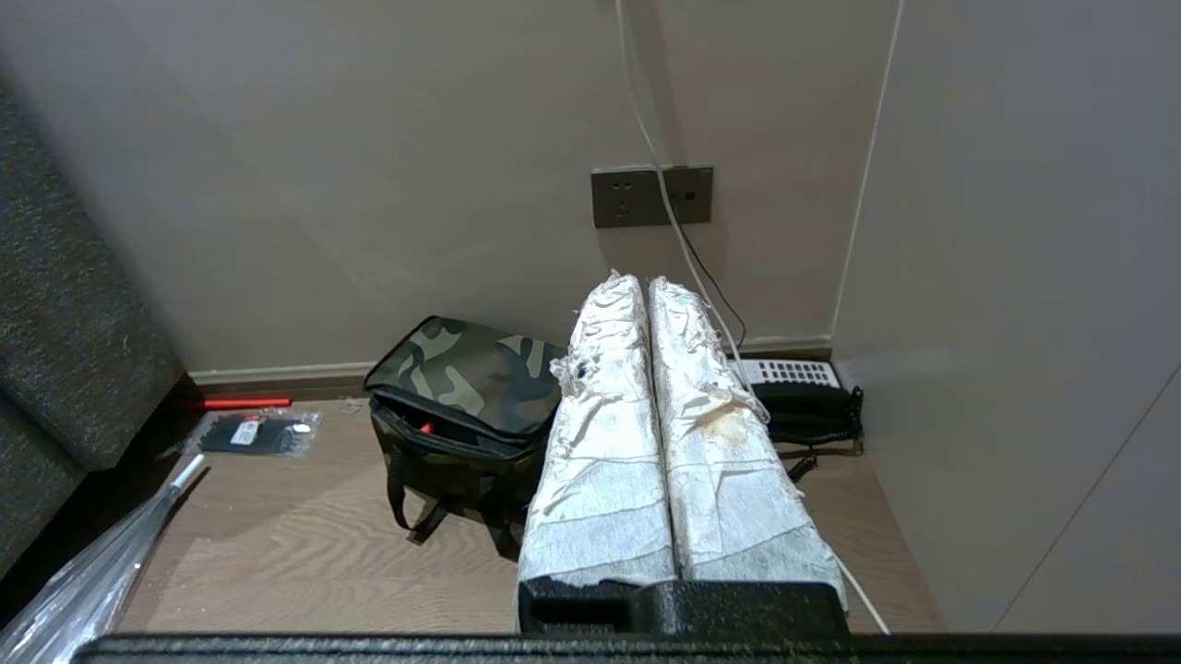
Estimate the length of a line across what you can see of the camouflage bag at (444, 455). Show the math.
Real span ~ 33.0 cm
Opposite edges: (424, 539), (478, 324)
Apparent span = sqrt((478 - 424)**2 + (539 - 324)**2) = 222 px
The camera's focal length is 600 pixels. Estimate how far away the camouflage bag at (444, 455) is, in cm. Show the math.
Depth = focal length * real span / apparent span = 600 * 33.0 / 222 = 89.2 cm
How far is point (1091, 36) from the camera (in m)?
0.45
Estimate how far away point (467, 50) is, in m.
0.75
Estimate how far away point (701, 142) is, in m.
0.83
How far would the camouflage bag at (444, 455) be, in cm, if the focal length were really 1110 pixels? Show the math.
Depth = focal length * real span / apparent span = 1110 * 33.0 / 222 = 165.0 cm
